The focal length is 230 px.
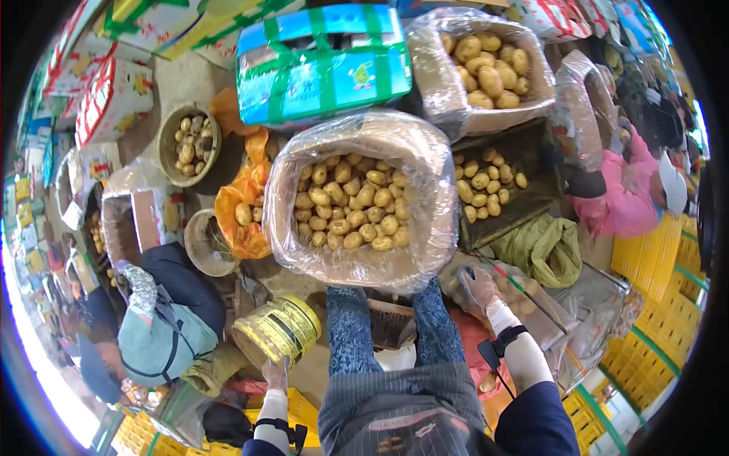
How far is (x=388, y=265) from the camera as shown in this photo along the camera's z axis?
0.749 meters

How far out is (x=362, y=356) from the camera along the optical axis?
1.833ft

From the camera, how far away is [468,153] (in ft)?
2.884

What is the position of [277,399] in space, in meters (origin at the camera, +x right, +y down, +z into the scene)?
(-0.193, 0.430, 0.408)

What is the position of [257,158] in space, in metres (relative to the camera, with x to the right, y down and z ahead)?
(-0.388, -0.230, 0.811)

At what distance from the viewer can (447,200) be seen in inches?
25.04

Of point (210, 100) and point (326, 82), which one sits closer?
point (326, 82)

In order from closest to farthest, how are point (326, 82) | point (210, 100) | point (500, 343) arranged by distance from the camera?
point (500, 343)
point (326, 82)
point (210, 100)

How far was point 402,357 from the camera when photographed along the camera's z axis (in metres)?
0.980

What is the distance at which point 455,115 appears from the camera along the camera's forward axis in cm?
60.4

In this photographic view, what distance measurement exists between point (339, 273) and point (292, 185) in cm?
29.3

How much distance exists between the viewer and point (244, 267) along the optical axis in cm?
95.7

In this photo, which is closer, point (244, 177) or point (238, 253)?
point (238, 253)

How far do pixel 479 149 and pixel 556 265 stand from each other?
60.9cm

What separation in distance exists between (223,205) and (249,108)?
0.369 m

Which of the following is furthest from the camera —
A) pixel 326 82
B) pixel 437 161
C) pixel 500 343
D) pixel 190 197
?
pixel 190 197

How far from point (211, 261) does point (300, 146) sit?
59.4cm

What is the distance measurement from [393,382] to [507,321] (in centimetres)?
30.3

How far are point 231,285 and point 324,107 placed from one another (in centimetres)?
91.8

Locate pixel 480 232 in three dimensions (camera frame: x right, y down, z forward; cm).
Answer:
(48.8, 5.6, 84.6)

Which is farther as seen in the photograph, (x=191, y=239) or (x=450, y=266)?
(x=450, y=266)

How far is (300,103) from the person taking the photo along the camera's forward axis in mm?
534

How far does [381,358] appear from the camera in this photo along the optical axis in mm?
955
